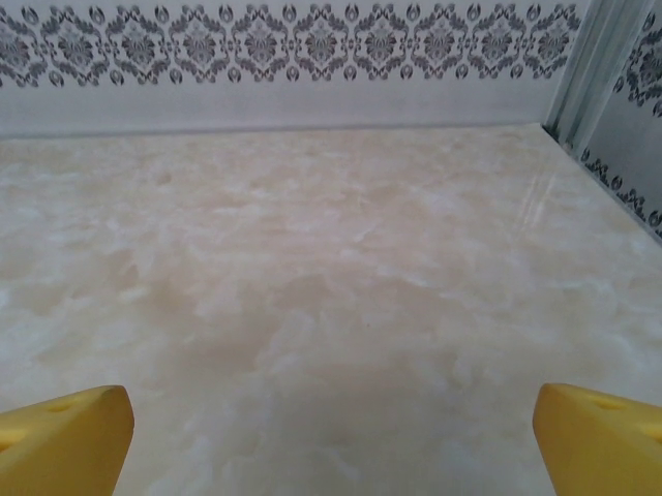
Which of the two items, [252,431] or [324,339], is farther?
[324,339]

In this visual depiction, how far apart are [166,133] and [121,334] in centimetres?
29.0

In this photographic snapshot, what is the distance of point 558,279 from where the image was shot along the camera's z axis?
26.1 cm

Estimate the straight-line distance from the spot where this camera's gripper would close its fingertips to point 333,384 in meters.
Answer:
0.116

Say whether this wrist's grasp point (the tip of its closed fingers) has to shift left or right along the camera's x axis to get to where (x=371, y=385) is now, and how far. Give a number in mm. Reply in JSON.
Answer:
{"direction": "right", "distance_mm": 20}

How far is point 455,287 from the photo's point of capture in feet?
0.837

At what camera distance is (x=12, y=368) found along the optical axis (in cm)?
21.0

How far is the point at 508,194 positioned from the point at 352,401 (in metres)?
0.225

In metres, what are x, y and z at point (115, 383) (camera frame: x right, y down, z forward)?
(-0.109, 0.067, 0.204)

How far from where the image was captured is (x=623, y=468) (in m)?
0.068

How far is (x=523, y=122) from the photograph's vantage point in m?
0.468

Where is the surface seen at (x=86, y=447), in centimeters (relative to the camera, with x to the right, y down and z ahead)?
(-4.7, 3.8, 7.8)

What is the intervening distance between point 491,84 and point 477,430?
15.04 inches

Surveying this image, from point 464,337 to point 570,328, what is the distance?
0.063 metres

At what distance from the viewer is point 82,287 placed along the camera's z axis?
0.253m

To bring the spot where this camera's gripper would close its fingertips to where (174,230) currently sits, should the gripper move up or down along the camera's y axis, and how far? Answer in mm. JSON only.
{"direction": "up", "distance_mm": 51}

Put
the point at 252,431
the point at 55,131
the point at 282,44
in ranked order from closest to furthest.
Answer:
the point at 252,431 < the point at 282,44 < the point at 55,131

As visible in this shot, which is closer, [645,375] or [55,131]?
[645,375]

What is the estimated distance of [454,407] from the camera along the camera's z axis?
19.6cm

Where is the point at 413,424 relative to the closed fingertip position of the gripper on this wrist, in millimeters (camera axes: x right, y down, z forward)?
(38, 45, 97)

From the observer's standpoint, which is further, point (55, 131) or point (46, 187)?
point (55, 131)

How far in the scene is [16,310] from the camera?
0.783ft

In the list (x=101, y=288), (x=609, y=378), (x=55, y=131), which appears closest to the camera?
(x=609, y=378)

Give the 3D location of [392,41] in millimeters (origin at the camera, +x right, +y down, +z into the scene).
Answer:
(62, -212, 407)

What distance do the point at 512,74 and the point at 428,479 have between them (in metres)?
0.419

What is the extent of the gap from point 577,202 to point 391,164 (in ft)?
0.508

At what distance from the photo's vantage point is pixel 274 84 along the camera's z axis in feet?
1.395
